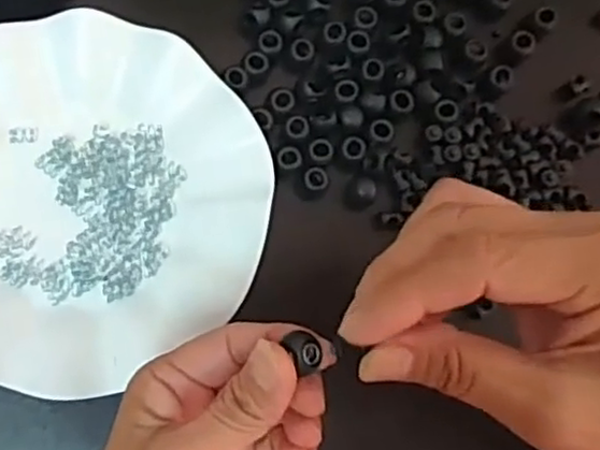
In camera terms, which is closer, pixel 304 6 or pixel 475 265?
pixel 475 265

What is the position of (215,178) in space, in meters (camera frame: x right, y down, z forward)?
(-0.043, -0.023, 0.359)

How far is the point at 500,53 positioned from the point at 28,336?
0.286m

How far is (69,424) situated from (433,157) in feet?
0.748

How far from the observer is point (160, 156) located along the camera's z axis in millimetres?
360

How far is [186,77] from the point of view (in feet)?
1.169

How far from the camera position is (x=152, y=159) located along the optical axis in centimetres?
35.9

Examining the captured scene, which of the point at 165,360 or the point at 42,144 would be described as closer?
the point at 165,360

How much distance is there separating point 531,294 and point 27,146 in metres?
0.247

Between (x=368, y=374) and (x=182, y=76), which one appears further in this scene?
(x=182, y=76)

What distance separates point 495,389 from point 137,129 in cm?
21.2

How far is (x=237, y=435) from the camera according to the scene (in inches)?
9.60

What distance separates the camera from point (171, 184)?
360 millimetres

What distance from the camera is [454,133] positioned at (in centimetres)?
38.5

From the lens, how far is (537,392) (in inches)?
9.16

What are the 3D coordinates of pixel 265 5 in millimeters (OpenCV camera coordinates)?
(-20, -113, 375)

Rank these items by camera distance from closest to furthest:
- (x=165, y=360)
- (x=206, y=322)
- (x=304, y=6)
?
(x=165, y=360)
(x=206, y=322)
(x=304, y=6)

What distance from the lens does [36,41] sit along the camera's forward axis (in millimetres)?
345

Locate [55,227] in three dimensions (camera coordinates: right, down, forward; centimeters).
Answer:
(-12.4, 0.1, 34.7)

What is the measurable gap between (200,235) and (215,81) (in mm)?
77

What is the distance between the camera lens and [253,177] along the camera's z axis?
356mm

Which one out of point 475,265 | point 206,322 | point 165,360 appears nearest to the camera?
point 475,265
